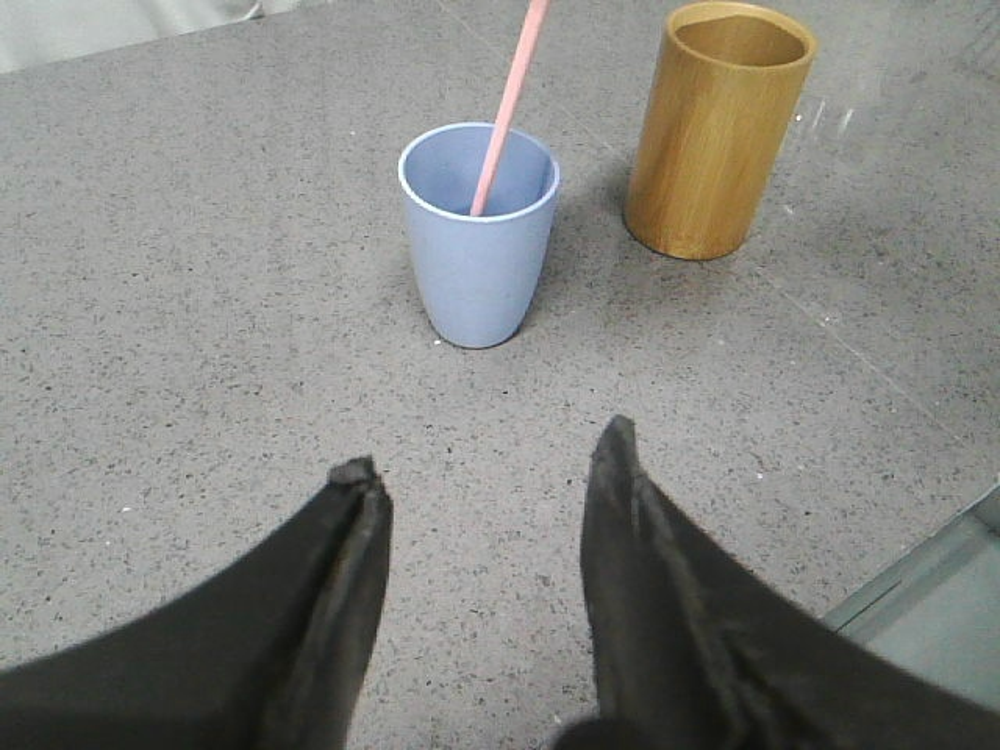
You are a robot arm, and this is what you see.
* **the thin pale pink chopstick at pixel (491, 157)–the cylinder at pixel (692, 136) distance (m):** 0.14
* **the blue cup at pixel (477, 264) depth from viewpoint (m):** 0.37
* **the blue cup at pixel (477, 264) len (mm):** 120
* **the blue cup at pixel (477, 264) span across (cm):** 7
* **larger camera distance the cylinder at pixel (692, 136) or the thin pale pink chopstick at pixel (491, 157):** cylinder
